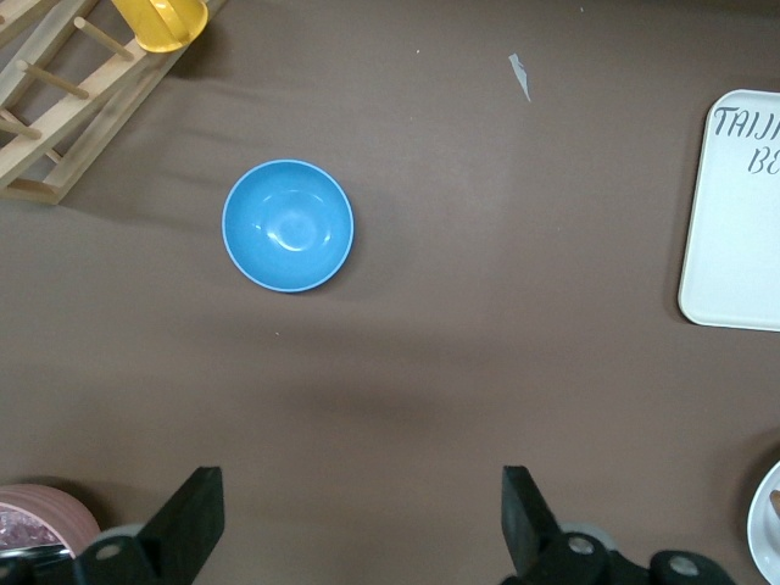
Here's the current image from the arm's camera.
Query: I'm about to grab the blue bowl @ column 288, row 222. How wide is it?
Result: 13.4 centimetres, roughly.
